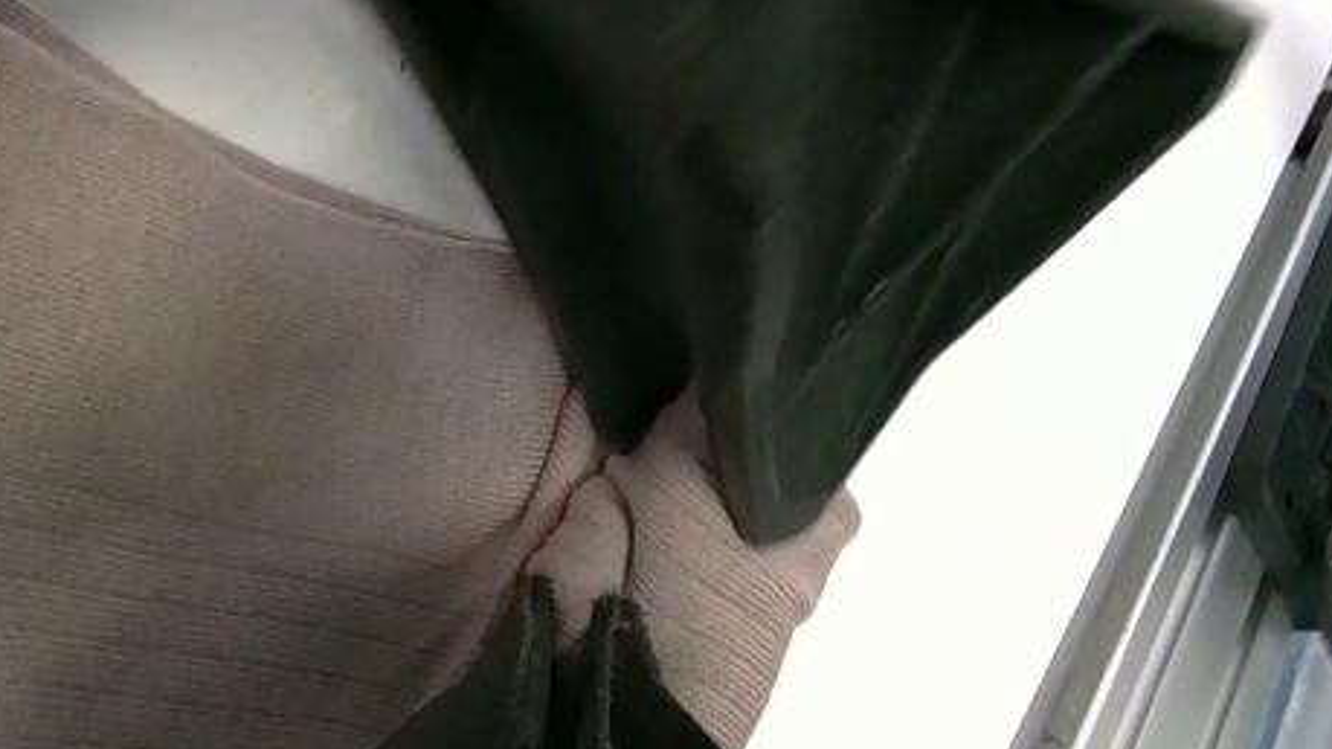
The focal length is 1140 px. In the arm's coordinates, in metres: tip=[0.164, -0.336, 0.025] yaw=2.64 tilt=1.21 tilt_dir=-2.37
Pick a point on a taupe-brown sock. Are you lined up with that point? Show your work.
Taupe-brown sock: pixel (82, 451)
Going straight down, the gripper lands at: (518, 629)
Gap right in the picture ≈ -0.060 m
Gap up in the picture ≈ 0.016 m
Picture right, in the arm's axes = (cos(yaw), sin(yaw)) = (cos(2.64), sin(2.64)) = (-0.877, 0.481)
Picture up, in the arm's axes = (-sin(yaw), cos(yaw)) = (-0.481, -0.877)
Move = gap right × picture right + gap up × picture up = -0.060 × (-0.877, 0.481) + 0.016 × (-0.481, -0.877) = (0.045, -0.043) m
Goal = tip + move = (0.164, -0.336) + (0.045, -0.043) = (0.209, -0.379) m
Distance to move = √(0.045² + (-0.043)²) = 0.062 m
Lined up (within 0.02 m)? 0.062 ≥ 0.02, so no
